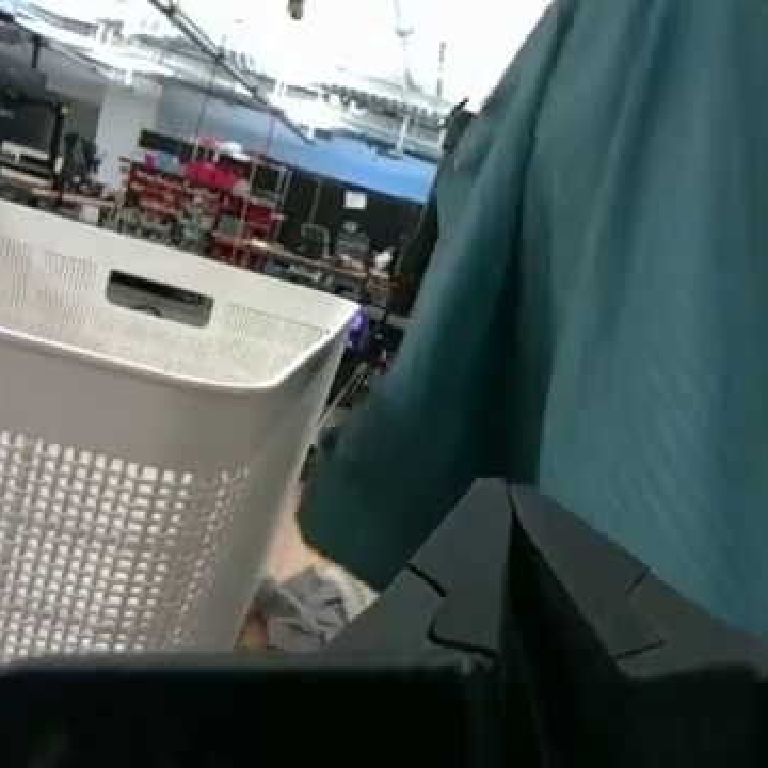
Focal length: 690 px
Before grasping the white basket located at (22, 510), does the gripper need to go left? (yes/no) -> yes
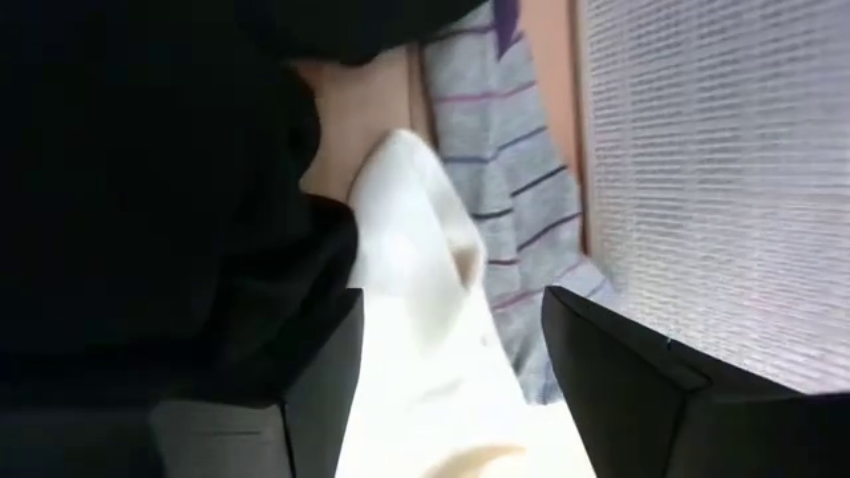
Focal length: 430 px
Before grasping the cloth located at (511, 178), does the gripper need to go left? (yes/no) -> no
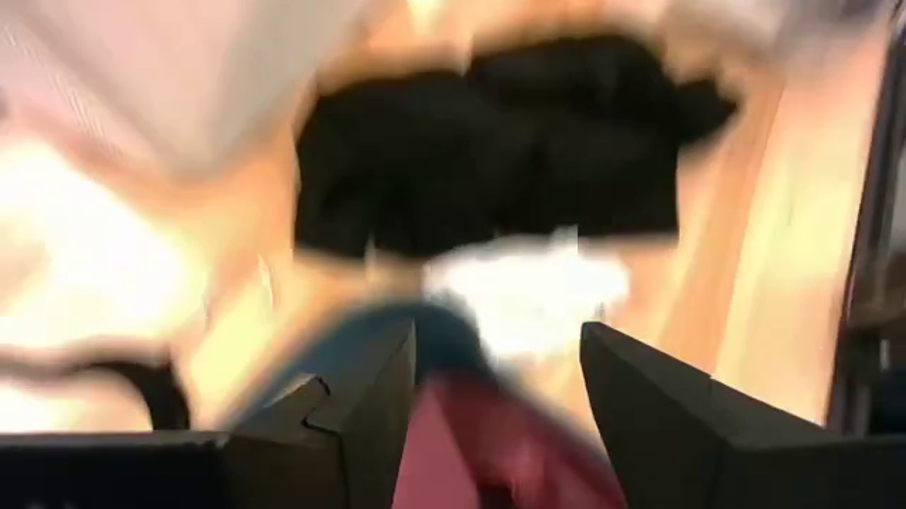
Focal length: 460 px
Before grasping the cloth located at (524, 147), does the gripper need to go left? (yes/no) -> no
